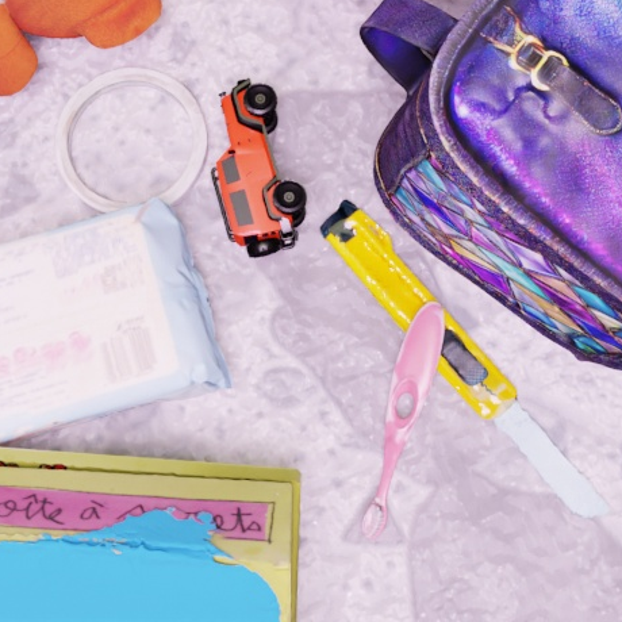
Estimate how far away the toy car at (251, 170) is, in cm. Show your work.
Edges: (237, 82), (288, 248)
Real span ≈ 10.0 cm
Span in pixels = √((288 - 237)² + (248 - 82)²) = 174 px
Focal length ≈ 1240 px
Distance from the camera = focal length · real span / span in pixels = 1240 · 10.0 / 174 = 71.3 cm
